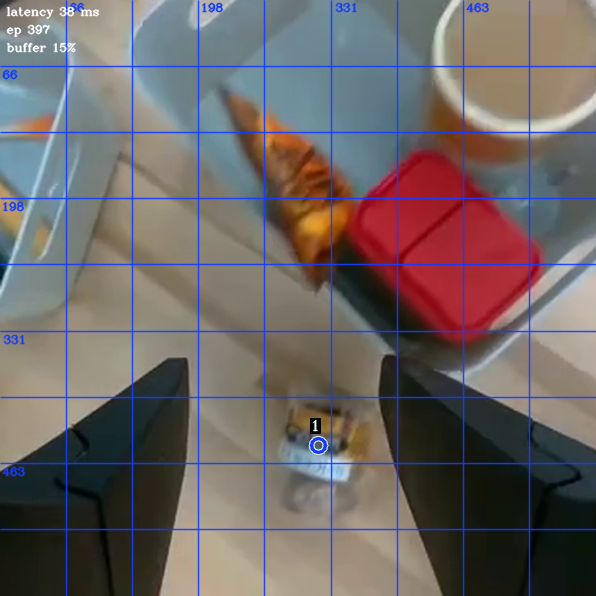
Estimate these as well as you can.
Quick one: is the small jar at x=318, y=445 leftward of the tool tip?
No

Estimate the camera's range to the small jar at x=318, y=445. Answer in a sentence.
The depth is 238 mm.

